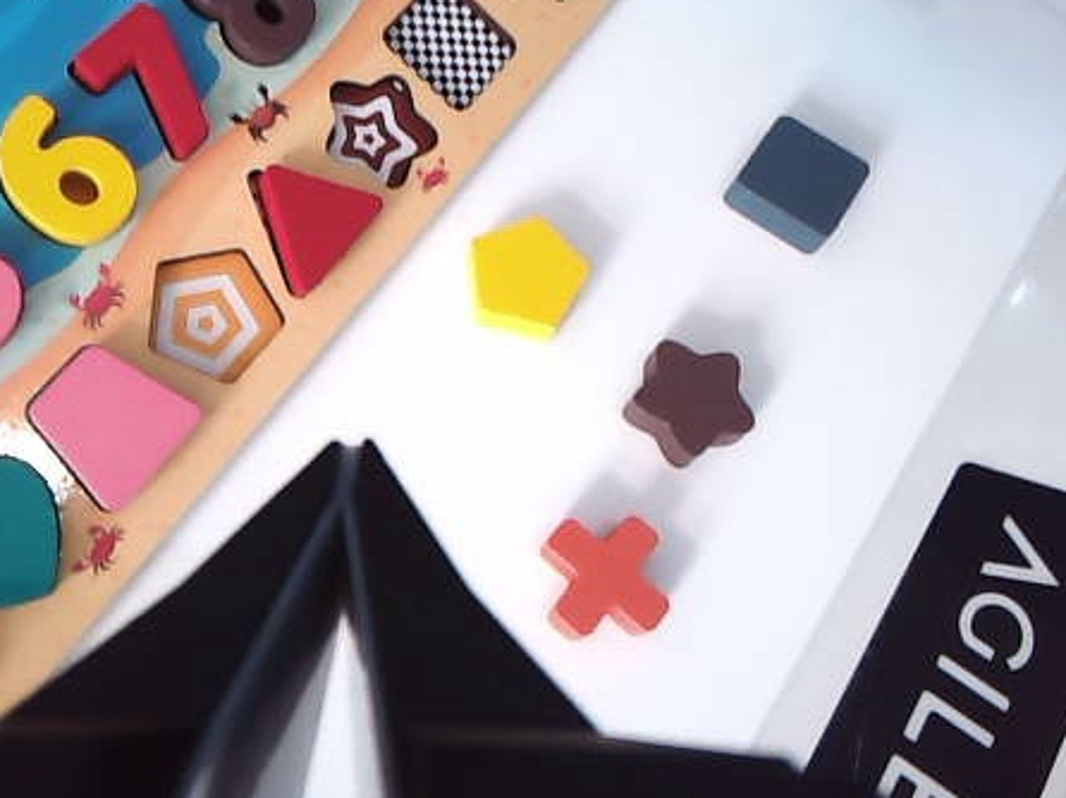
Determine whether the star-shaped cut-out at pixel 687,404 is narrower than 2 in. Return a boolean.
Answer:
true
